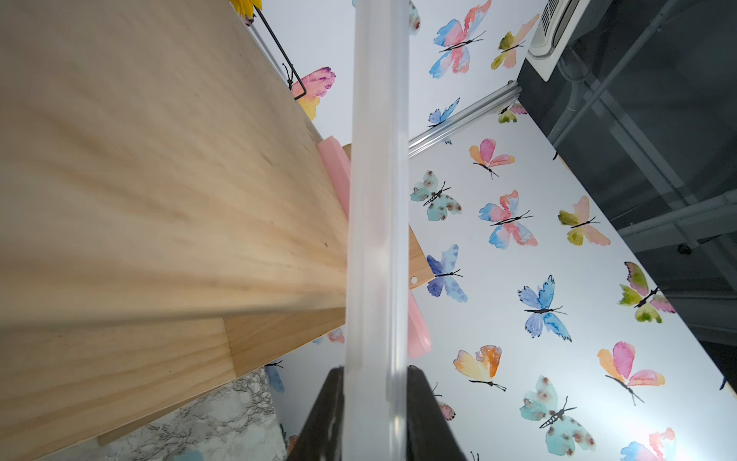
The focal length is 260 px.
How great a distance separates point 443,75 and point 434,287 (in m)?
0.495

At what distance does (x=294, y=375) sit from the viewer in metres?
0.722

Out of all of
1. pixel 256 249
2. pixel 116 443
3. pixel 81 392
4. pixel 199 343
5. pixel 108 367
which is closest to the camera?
pixel 256 249

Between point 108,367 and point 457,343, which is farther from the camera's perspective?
point 457,343

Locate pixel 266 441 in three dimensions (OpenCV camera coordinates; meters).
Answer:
(-0.237, 0.459, 0.595)

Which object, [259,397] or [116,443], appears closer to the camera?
[116,443]

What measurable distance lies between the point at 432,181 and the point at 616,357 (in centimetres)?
56.9

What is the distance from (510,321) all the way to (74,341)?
725 millimetres

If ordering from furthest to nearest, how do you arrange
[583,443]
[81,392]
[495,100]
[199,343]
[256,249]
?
[495,100]
[583,443]
[199,343]
[81,392]
[256,249]

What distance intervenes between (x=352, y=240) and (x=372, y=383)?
0.124 feet

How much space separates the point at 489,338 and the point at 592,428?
0.822ft

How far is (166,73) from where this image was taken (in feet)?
0.203

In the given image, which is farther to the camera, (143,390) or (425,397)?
(143,390)

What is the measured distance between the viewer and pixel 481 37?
0.571 m

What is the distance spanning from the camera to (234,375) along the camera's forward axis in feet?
1.043

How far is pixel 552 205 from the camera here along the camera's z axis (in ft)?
2.165

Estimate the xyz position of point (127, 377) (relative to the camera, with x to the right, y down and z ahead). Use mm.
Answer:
(-202, 115, 217)

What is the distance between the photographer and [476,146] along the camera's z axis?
0.747 meters

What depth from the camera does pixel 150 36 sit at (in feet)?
0.208

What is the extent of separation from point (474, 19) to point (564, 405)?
0.796 metres

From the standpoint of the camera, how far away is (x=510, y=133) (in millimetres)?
730

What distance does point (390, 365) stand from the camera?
0.236 ft

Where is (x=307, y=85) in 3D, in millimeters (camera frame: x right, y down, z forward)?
(-115, -255, 493)
